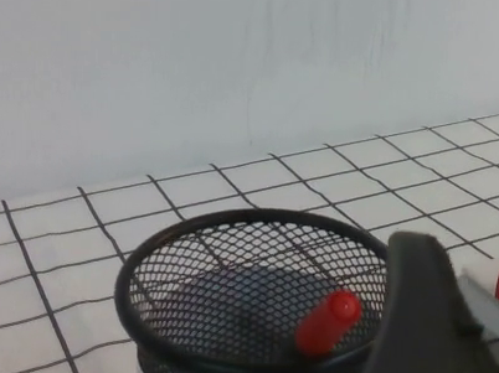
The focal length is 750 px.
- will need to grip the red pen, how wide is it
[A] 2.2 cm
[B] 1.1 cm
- B
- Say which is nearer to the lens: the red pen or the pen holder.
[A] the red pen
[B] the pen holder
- A
